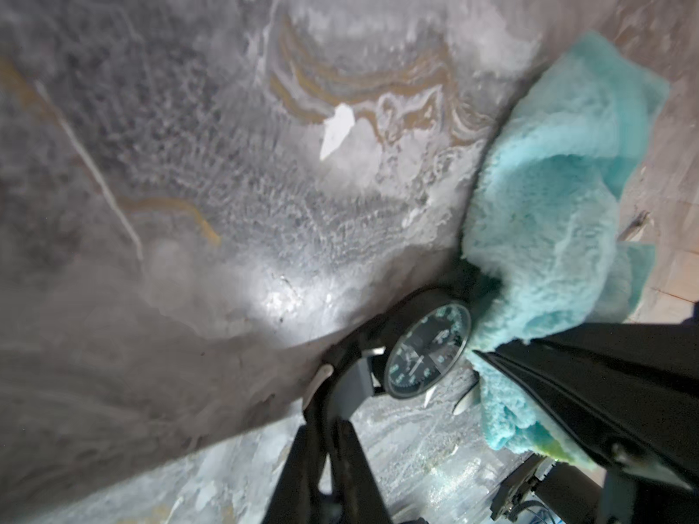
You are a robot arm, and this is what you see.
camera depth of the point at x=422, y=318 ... 10.0 cm
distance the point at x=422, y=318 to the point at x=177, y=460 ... 8.4 cm
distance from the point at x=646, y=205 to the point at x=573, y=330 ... 20.1 cm
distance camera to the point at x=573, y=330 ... 11.5 cm
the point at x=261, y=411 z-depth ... 9.0 cm
